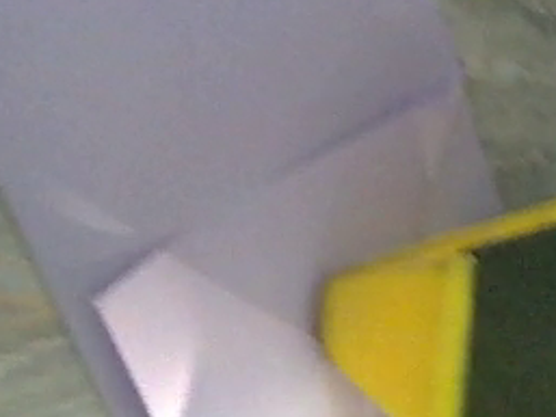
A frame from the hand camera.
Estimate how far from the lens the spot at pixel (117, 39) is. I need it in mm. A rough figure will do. 149
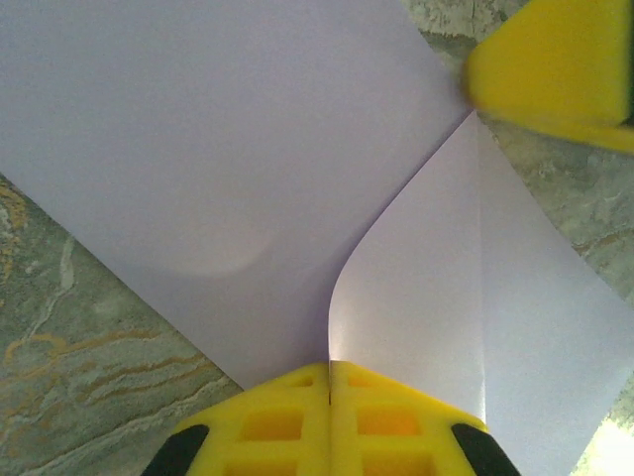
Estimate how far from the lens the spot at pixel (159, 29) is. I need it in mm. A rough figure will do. 82
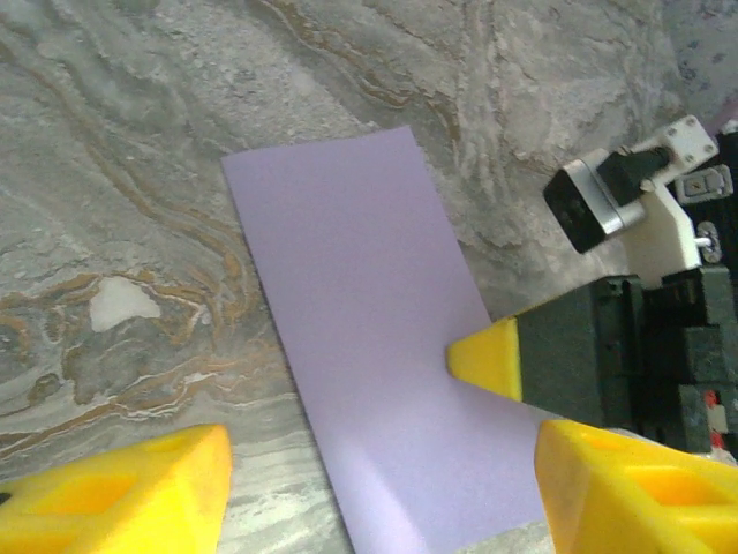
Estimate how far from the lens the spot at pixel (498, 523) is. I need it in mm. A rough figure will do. 241
